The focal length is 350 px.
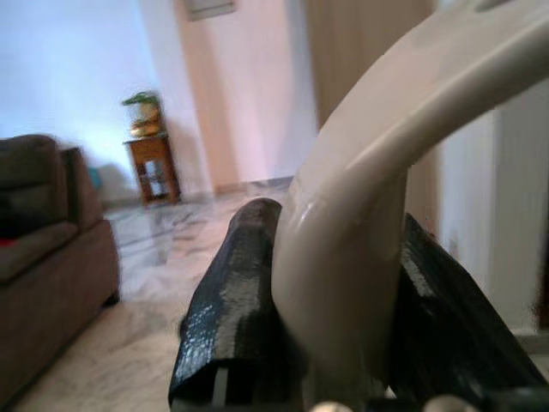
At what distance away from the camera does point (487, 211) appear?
0.942 metres

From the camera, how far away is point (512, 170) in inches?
35.34

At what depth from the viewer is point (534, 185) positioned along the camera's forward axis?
35.49 inches

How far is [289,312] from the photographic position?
59 mm

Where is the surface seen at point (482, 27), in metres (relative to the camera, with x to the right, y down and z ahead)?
(0.036, -0.030, 0.060)

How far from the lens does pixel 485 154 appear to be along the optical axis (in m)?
0.922

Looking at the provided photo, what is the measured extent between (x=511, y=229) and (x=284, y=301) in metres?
1.091

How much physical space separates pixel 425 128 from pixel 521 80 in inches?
0.58

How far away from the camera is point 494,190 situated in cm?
91.6

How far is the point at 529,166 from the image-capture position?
2.920 feet

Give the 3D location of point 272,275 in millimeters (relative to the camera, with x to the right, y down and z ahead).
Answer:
(-1, 13, 62)

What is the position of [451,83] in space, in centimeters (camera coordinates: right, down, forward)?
(2.9, -1.9, 5.7)

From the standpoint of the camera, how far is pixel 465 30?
0.063 metres

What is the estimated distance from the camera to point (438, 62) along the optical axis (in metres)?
0.063

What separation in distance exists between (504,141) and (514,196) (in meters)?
0.153
